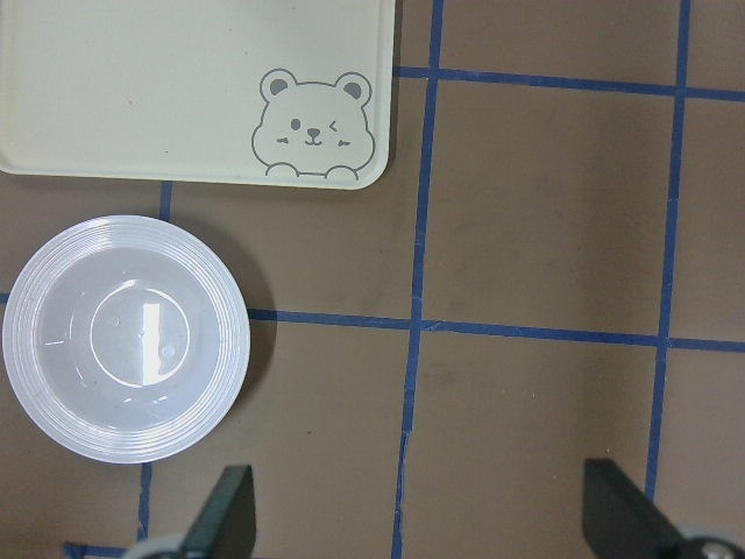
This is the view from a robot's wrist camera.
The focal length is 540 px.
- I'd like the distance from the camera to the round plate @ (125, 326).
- The camera is separated from the round plate @ (125, 326) by 0.511 meters.
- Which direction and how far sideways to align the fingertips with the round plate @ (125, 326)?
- The left-right offset of the round plate @ (125, 326) with respect to the end effector is 0.251 meters left.
